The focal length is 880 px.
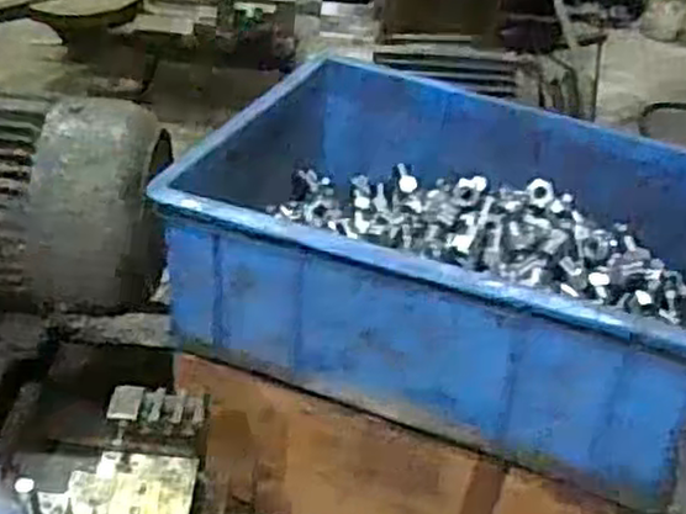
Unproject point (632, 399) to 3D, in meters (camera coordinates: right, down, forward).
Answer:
(0.183, 0.090, 0.564)

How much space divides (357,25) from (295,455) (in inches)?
32.45

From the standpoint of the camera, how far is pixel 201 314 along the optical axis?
67.7 centimetres

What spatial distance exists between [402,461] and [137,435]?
0.668 feet

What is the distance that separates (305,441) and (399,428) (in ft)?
0.28

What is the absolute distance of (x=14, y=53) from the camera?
1536 mm

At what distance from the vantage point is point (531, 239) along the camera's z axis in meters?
0.71

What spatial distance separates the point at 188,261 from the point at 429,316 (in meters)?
0.19

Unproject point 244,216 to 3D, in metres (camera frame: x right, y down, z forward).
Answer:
(-0.067, -0.028, 0.598)

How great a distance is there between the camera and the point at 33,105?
2.458 feet

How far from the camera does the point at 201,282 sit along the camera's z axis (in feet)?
2.17

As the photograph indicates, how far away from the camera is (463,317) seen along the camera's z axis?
0.58 meters

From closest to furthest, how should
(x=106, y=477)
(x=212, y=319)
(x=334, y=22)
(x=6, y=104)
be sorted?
(x=106, y=477) → (x=212, y=319) → (x=6, y=104) → (x=334, y=22)

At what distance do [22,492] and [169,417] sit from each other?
190 mm

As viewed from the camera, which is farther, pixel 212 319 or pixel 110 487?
pixel 212 319

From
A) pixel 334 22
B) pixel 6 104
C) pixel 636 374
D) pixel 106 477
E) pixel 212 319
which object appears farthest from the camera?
pixel 334 22

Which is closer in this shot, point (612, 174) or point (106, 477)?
point (106, 477)

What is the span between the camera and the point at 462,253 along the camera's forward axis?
2.254ft

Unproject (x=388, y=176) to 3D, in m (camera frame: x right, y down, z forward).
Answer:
(0.044, -0.080, 0.863)

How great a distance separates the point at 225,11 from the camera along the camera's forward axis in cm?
124.6

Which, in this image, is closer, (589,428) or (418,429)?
(589,428)

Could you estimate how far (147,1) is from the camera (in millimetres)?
1404

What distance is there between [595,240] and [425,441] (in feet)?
0.73
